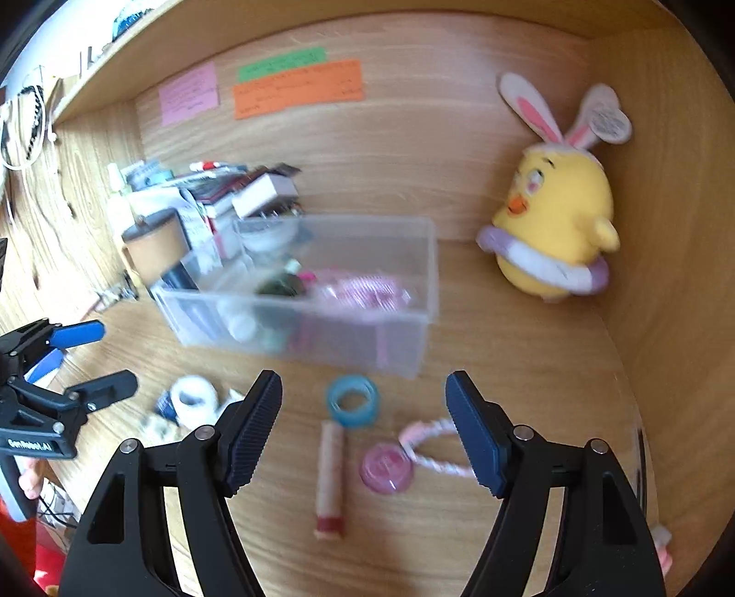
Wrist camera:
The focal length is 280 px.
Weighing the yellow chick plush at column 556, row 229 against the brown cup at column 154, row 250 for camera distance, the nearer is the yellow chick plush.
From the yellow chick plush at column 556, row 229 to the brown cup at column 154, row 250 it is 46.0cm.
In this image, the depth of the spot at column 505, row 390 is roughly 20.7cm.
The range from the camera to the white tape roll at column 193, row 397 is 18.9cm.
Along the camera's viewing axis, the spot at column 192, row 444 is 6.2cm out.
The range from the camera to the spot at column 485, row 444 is 6.9cm.
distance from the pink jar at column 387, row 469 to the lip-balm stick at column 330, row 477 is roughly 3.6cm
